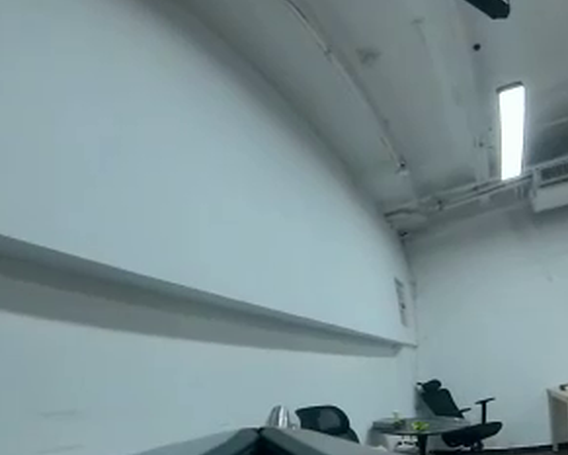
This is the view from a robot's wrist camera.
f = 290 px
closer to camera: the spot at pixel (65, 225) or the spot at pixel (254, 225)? The spot at pixel (65, 225)
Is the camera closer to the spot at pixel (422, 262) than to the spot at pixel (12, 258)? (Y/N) N
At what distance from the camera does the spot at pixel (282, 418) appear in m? 0.56 m
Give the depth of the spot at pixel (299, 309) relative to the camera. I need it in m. 1.43 m
